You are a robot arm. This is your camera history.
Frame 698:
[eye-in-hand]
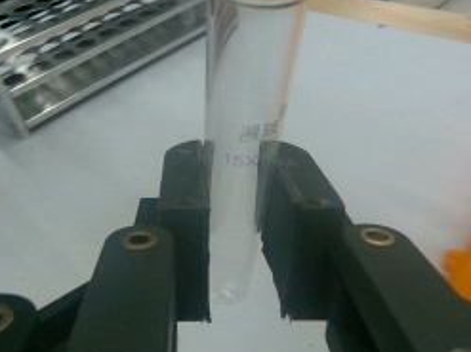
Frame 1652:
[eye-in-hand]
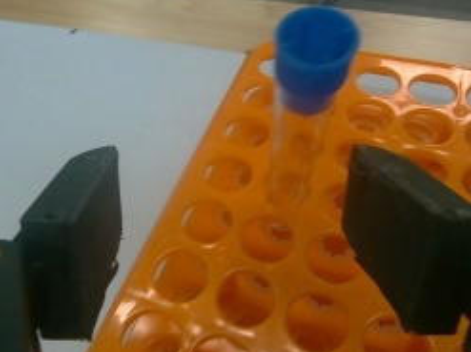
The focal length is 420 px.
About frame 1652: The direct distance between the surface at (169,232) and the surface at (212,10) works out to 26.7cm.
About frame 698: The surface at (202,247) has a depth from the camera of 7.8cm.
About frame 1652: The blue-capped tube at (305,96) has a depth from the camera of 8.8cm.
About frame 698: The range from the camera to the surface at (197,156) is 9.6cm.
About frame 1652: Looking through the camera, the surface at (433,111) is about 17.6cm away.
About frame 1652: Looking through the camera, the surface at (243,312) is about 13.0cm away.
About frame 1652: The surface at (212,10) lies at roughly 35.8cm from the camera.
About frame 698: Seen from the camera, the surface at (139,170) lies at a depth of 28.9cm.
